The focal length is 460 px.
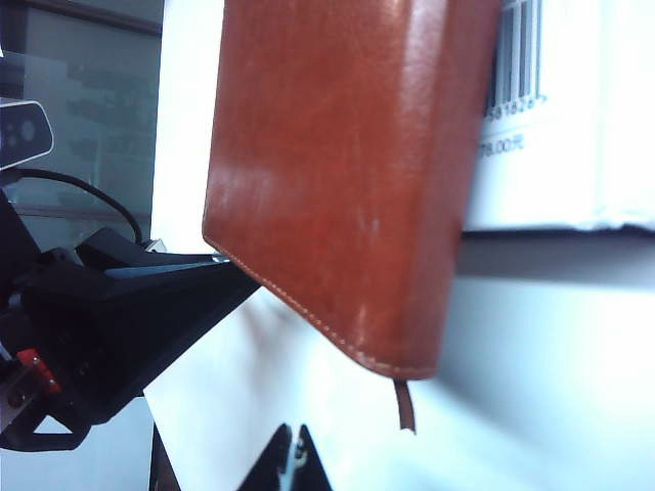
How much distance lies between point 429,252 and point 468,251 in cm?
5.3

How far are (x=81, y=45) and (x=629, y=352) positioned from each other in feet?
8.125

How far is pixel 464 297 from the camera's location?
0.444ft

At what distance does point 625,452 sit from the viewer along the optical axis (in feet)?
0.306

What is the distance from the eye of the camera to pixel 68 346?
0.174 m

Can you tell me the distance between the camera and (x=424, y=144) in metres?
0.085

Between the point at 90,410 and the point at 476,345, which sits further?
the point at 90,410

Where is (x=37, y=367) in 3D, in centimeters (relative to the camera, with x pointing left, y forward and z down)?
(10.8, 17.0, 4.5)

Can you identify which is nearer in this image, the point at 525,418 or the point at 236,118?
the point at 525,418

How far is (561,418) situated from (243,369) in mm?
252

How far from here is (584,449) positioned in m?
0.101

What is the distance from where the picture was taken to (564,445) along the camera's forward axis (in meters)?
0.105

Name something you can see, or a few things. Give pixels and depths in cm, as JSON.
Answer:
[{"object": "red book", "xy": [348, 174], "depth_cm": 10.1}, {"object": "barcode", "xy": [519, 52], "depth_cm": 9.0}]

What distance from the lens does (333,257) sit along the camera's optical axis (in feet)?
0.341

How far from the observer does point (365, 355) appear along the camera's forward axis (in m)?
0.090

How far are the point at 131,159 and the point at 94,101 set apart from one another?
0.289m

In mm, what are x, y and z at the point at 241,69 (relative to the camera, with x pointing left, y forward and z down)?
(33, 165, -62)

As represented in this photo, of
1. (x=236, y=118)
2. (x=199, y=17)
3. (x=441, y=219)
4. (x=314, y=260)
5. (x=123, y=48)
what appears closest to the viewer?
(x=441, y=219)
